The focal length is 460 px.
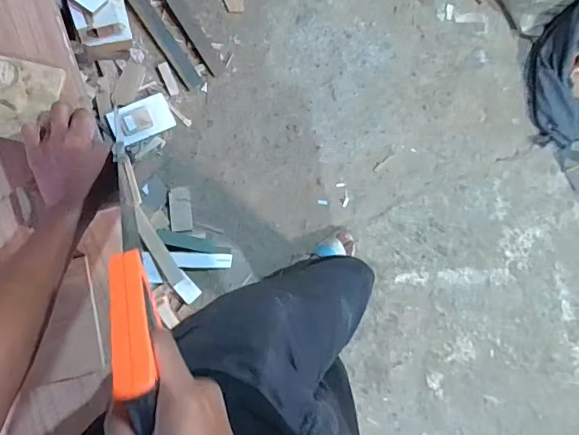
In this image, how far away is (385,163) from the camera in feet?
4.596

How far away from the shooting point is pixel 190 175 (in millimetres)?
1271

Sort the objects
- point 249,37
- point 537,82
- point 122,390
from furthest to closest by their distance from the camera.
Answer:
point 537,82
point 249,37
point 122,390

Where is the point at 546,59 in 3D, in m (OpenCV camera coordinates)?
(0.771, -0.481, 1.404)

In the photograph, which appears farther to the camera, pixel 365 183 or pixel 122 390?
pixel 365 183

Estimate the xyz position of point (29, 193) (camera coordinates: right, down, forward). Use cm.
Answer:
(-30.6, -2.8, 51.2)

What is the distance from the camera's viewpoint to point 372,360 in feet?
4.658

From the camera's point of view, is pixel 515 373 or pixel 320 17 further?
pixel 515 373

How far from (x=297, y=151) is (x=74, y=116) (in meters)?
0.897

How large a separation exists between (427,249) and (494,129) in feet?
1.432

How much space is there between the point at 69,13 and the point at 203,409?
3.649 feet

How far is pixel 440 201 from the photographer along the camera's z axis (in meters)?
1.420

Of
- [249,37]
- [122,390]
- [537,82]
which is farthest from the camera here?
[537,82]

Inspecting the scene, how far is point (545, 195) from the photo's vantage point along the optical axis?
149.1 centimetres

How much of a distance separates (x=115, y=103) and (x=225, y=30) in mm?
385

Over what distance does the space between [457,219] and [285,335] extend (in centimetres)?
103.6

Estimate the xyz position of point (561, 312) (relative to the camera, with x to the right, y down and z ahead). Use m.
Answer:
(0.842, 0.283, 1.552)

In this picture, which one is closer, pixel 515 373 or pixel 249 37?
pixel 249 37

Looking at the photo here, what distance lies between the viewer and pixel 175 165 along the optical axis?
1.255 metres

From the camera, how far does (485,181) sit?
1455mm

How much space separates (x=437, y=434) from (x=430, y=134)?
0.900 m

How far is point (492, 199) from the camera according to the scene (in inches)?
57.63

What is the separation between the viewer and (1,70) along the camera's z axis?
48.9 cm
